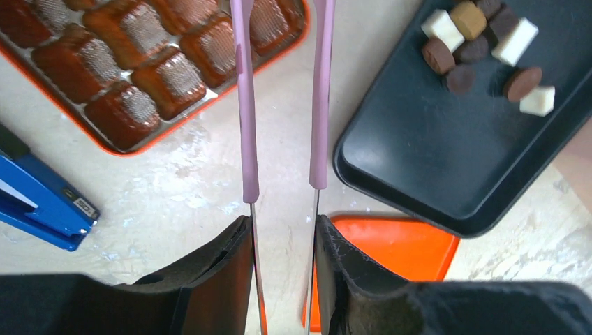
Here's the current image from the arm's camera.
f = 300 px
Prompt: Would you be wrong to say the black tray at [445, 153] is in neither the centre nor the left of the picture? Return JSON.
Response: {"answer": "no"}

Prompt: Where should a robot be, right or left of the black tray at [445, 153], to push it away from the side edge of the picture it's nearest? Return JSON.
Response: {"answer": "right"}

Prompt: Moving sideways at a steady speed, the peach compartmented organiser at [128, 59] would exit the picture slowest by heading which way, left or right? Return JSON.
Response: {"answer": "right"}

